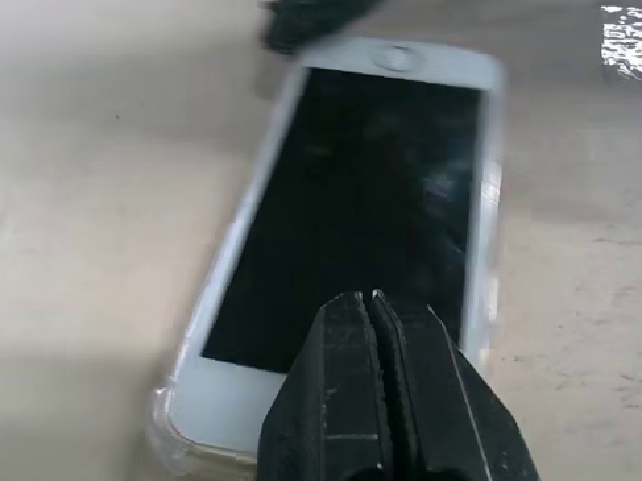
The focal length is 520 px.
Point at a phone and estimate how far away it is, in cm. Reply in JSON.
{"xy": [394, 181], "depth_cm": 12.9}
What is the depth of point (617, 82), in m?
0.159
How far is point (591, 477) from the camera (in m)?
0.095
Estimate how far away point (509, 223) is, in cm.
12.9
